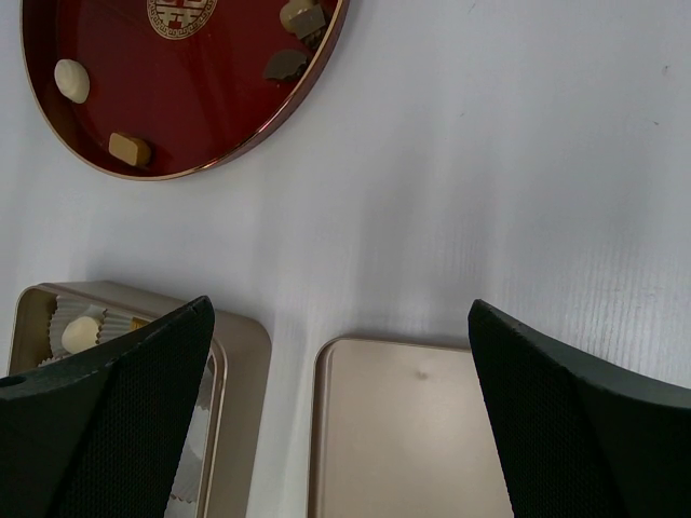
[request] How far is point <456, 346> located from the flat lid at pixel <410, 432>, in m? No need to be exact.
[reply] 0.06 m
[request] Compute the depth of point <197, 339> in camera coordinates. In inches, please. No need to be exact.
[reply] 5 in
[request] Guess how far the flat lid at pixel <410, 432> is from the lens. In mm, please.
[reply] 264 mm
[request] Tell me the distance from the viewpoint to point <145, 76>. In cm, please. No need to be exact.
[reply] 34 cm
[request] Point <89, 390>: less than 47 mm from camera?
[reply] no
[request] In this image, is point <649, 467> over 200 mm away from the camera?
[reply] no
